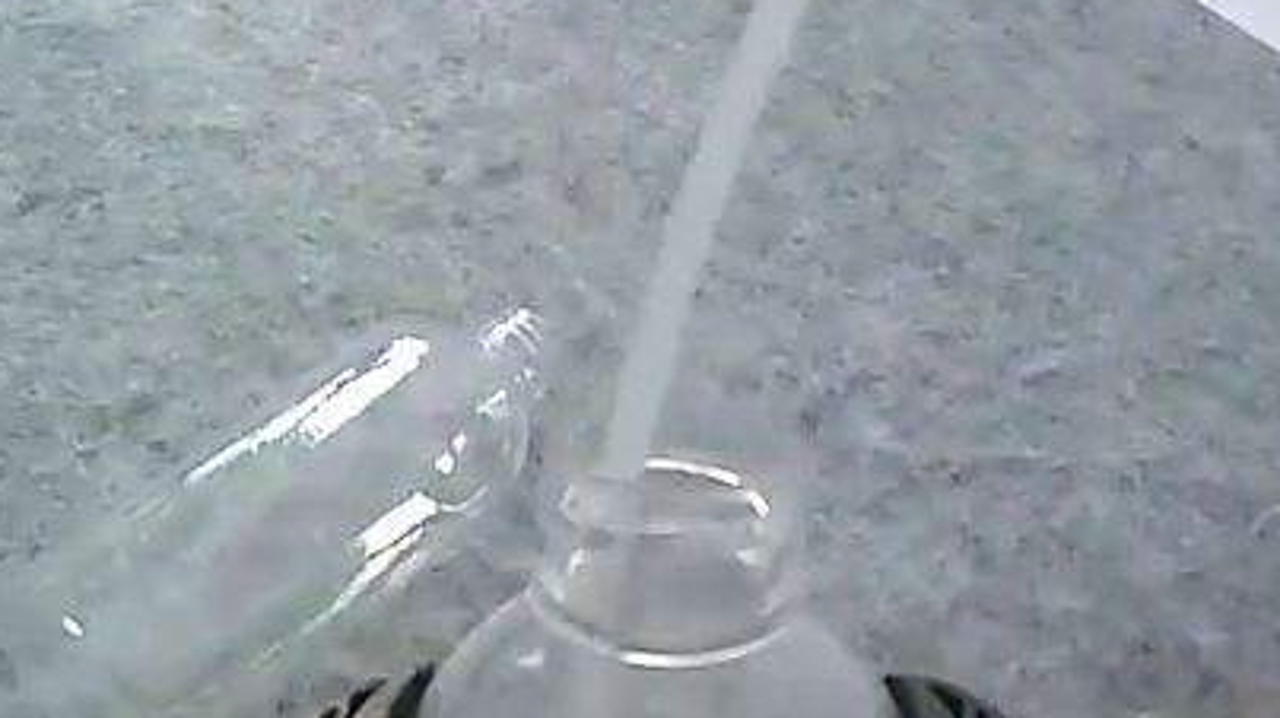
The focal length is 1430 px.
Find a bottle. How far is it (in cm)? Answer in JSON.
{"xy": [157, 633], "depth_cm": 25.6}
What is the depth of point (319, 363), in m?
0.30
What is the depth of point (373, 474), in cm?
28.6
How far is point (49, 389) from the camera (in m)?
0.29
